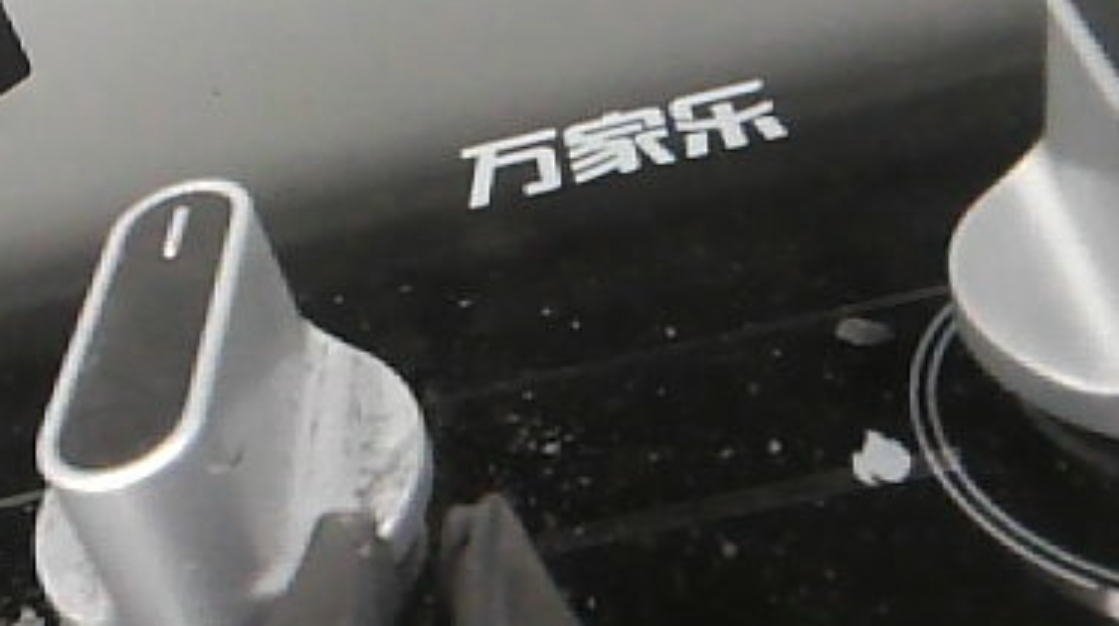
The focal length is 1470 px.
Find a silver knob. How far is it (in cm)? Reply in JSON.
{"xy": [210, 424], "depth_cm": 13.2}
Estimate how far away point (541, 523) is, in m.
0.165
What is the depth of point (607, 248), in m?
0.201
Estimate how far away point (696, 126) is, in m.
0.218
